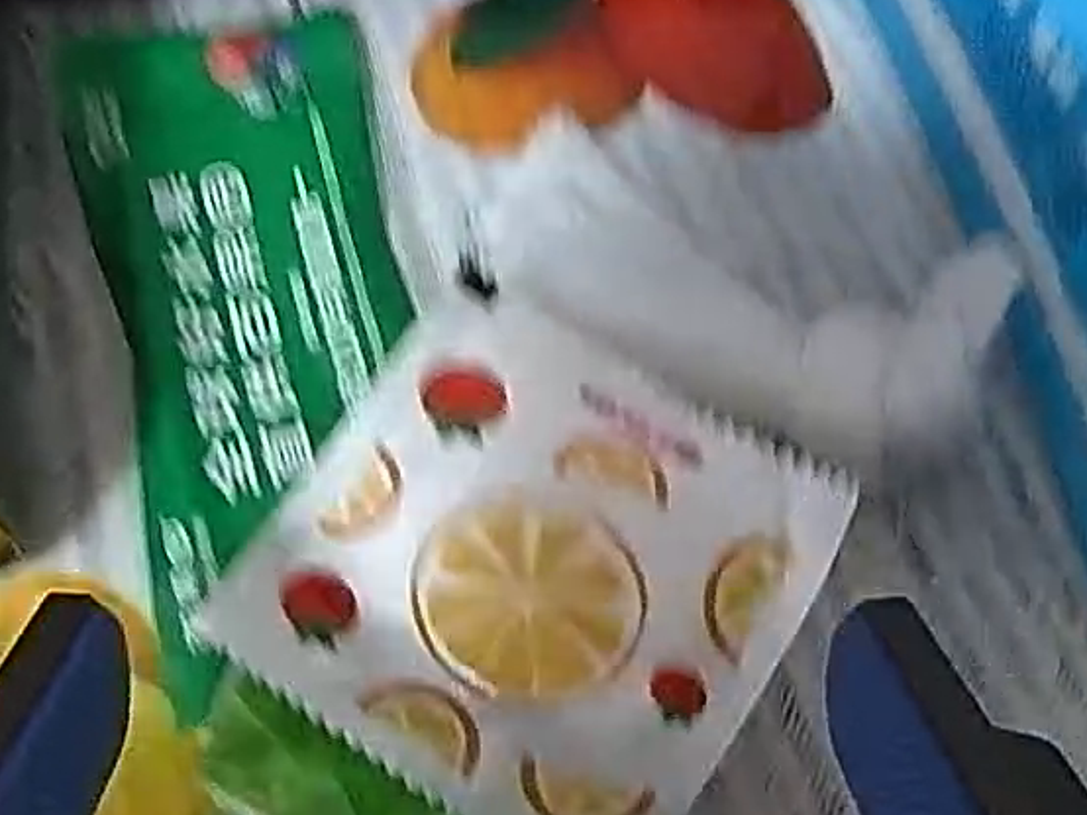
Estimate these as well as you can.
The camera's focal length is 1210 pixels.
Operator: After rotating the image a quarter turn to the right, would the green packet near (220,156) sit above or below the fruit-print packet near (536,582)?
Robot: Above
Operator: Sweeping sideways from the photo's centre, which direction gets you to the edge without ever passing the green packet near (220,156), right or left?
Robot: Right
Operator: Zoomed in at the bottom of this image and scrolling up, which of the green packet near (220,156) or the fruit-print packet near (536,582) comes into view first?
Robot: The fruit-print packet
